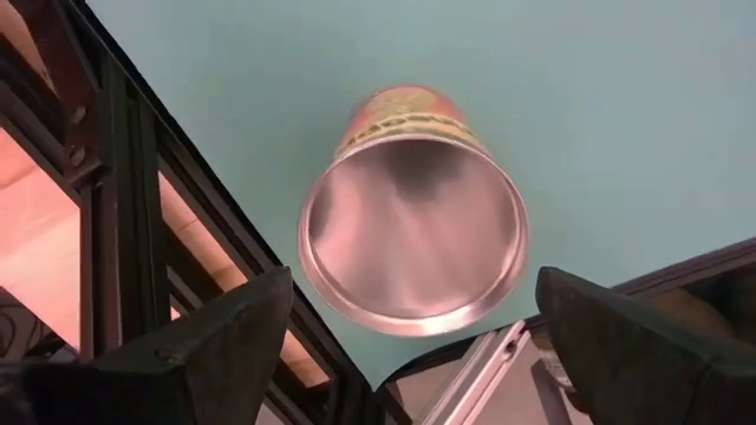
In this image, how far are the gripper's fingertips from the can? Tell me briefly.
Approximately 2 centimetres.

